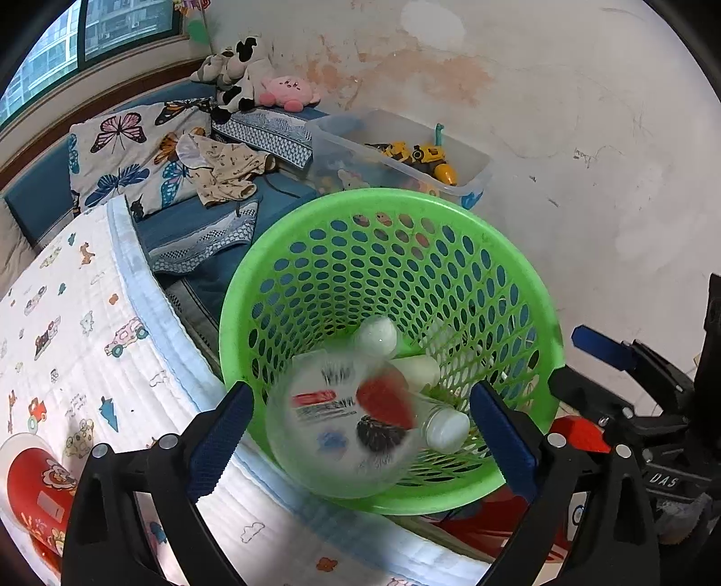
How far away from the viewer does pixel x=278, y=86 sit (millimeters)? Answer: The depth is 722 millimeters.
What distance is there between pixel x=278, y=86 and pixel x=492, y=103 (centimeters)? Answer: Around 71.3 centimeters, point to point.
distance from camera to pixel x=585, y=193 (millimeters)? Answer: It's 505 millimeters away.
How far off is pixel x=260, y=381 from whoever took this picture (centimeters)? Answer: Maybe 17.9 centimeters.
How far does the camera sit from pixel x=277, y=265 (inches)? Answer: It's about 8.7 inches away.
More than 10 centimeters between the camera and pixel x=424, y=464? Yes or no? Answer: Yes.
